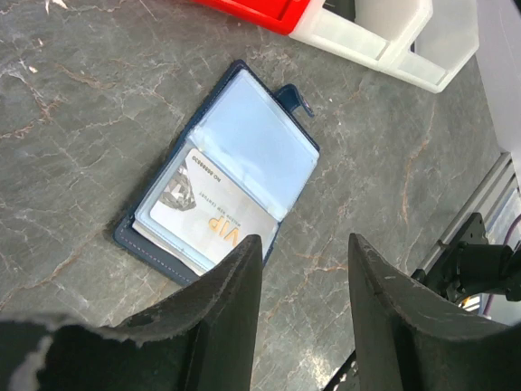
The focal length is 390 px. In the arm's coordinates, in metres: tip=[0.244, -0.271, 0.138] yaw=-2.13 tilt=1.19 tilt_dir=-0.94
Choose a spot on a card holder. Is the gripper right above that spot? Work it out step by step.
Card holder: at (288, 98)
Spot straight below the gripper: (171, 248)
Offset right in the picture ~ 0.095 m
Offset up in the picture ~ 0.122 m
Picture right, in the arm's axes = (cos(yaw), sin(yaw)) = (cos(-2.13), sin(-2.13)) = (-0.531, -0.848)
Picture up, in the arm's axes = (-sin(yaw), cos(yaw)) = (0.848, -0.531)
Move = offset right * picture right + offset up * picture up = 0.095 * (-0.531, -0.848) + 0.122 * (0.848, -0.531) = (0.053, -0.145) m
New position = tip + move = (0.244, -0.271) + (0.053, -0.145) = (0.297, -0.416) m
Length of the move = sqrt(0.053**2 + (-0.145)**2) = 0.154 m
Lined up (within 0.02 m)? 0.154 >= 0.02, so no
